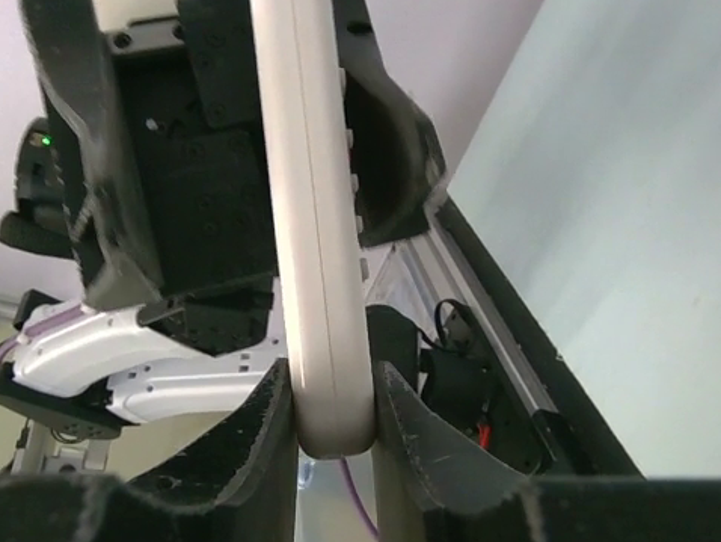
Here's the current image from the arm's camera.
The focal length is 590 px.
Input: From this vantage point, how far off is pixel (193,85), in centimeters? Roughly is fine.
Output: 20 cm.
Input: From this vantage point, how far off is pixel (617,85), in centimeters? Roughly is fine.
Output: 46 cm.
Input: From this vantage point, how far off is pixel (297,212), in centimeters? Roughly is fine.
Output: 12 cm.
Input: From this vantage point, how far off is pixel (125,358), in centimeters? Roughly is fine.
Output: 39 cm.
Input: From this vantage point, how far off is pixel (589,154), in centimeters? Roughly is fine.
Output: 47 cm.
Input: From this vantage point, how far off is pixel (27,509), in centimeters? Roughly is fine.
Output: 3 cm.
